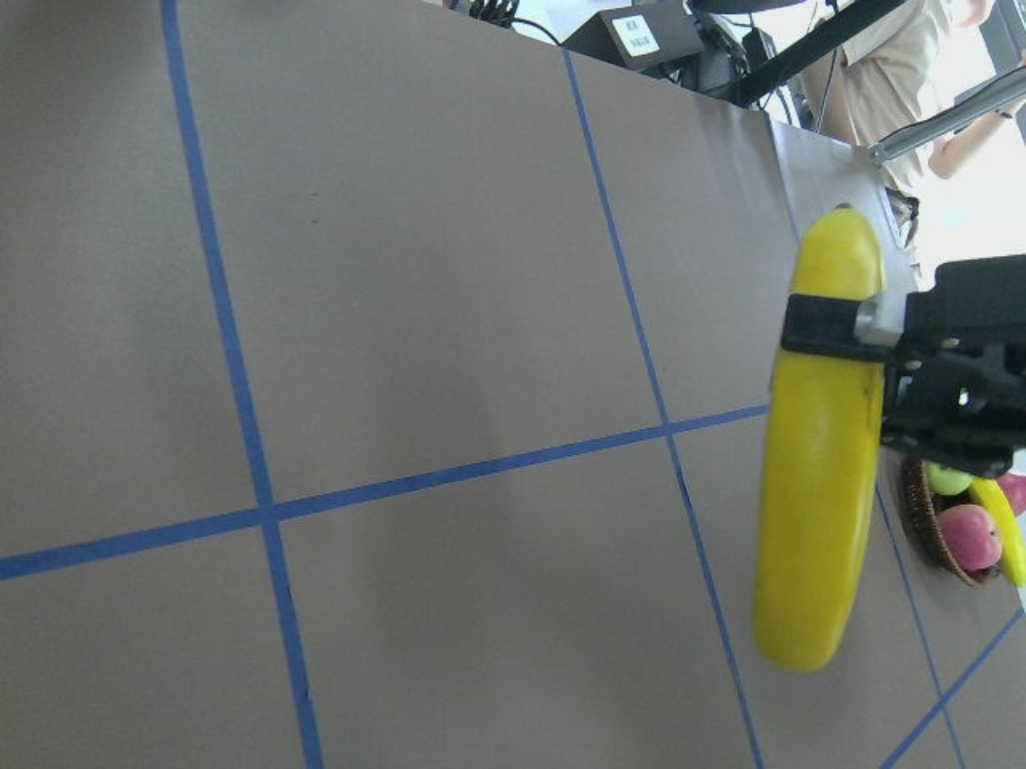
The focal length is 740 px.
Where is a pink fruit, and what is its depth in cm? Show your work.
Location: (970, 535)
Opposite edges: (957, 507), (987, 567)
Size in the image = sqrt((987 - 957)^2 + (567 - 507)^2) = 67 px
True size ≈ 8.3 cm
Distance = focal length * true size / size in the image = 740 * 8.3 / 67 = 91.7 cm
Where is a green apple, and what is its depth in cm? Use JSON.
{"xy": [946, 484], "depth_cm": 100.3}
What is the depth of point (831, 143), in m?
1.178
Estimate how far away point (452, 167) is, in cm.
60.2
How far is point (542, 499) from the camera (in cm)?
57.0
